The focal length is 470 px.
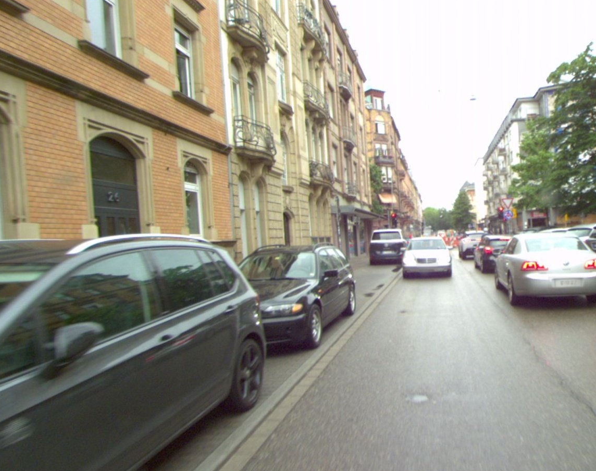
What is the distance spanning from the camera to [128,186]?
1087 cm

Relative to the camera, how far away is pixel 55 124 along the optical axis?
8.72 meters

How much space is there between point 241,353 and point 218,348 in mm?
555

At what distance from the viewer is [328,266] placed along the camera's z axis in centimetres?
846

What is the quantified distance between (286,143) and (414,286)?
8.80 meters

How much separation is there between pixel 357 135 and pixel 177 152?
26529mm

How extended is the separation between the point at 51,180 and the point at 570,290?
8.64m

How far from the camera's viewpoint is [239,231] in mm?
14855

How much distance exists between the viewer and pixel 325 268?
839cm

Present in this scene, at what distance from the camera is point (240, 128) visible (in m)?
16.0

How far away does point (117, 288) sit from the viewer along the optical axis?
3.41 m

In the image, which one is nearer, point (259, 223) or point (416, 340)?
point (416, 340)

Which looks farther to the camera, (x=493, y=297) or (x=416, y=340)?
(x=493, y=297)

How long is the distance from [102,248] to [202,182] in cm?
398

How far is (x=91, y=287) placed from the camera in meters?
3.24

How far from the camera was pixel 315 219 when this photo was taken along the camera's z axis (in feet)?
77.2

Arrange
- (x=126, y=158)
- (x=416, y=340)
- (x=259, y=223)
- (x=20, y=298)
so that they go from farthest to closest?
(x=259, y=223) > (x=126, y=158) > (x=416, y=340) > (x=20, y=298)

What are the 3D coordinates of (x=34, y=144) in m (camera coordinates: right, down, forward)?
(-3.61, -1.32, 8.32)

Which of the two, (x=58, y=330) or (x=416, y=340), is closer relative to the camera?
(x=58, y=330)

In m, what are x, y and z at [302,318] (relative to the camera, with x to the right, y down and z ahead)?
(0.14, 1.09, 6.45)

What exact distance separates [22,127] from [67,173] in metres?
0.95

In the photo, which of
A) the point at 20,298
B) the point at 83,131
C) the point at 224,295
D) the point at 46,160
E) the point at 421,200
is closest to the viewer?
the point at 20,298

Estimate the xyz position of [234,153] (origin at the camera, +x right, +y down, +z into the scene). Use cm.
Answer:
(-157, -233, 1472)
